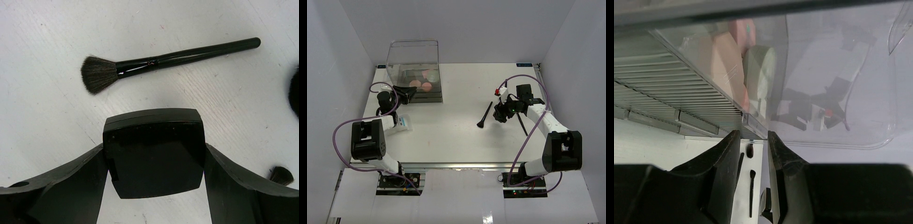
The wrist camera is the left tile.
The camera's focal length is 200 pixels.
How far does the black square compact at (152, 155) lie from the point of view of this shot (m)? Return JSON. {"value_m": 0.135}
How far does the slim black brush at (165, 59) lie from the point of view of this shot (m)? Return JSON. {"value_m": 0.210}
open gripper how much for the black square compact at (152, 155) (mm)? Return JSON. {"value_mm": 68}
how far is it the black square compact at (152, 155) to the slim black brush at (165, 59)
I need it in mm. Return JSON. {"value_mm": 117}
